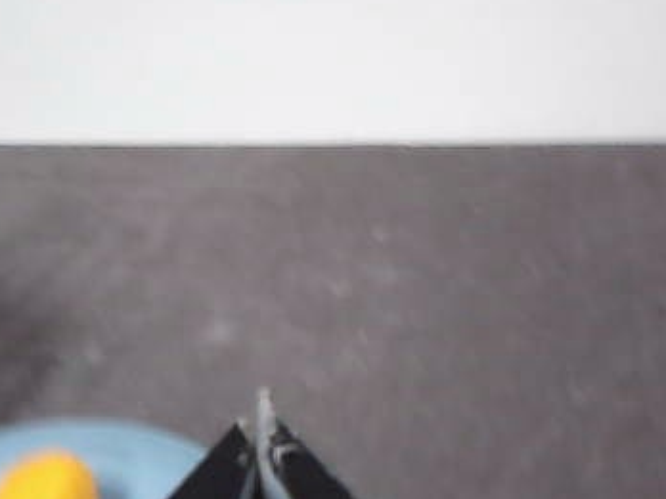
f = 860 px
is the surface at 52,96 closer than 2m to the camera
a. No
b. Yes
b. Yes
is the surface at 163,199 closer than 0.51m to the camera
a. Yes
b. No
b. No
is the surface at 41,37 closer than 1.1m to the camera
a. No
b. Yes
b. Yes
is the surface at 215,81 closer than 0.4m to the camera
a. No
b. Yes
a. No
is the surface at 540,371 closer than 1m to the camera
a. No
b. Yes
b. Yes
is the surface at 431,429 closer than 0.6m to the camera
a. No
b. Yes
b. Yes
